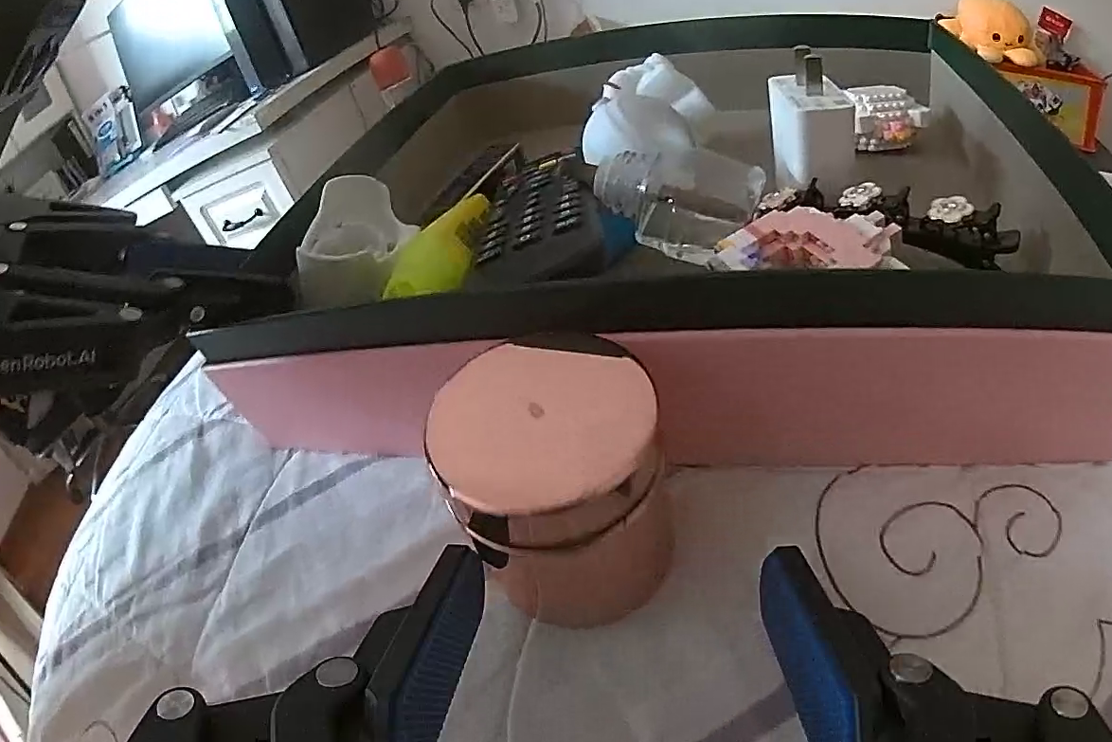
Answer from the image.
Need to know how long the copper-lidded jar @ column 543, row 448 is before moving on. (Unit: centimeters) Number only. 6.3
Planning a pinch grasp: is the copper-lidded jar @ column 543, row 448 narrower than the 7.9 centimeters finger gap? yes
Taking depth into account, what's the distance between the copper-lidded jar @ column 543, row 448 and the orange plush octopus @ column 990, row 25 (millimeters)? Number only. 1103
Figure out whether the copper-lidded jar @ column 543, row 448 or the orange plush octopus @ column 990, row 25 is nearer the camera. copper-lidded jar
